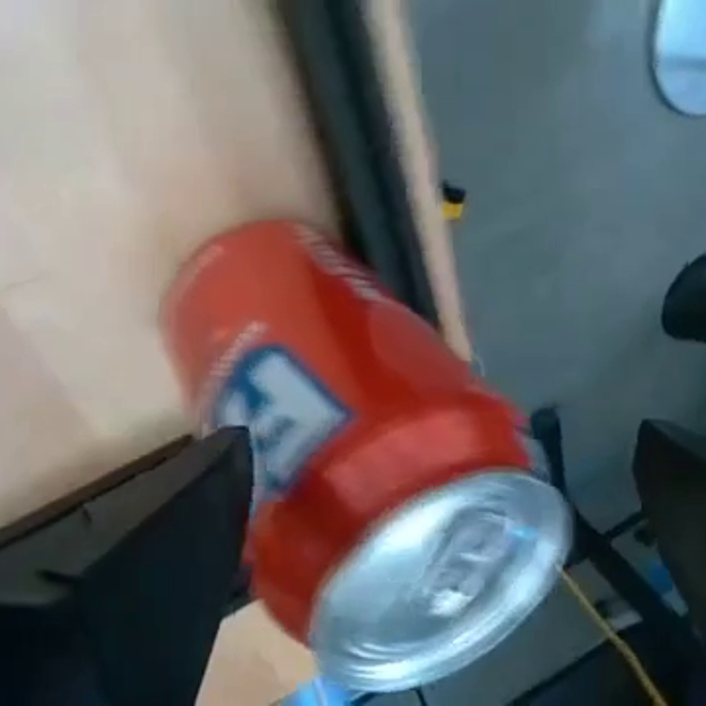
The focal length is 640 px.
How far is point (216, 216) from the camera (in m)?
0.200
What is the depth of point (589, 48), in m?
1.294
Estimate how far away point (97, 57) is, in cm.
16.5
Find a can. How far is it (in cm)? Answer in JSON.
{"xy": [410, 528], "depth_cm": 11.6}
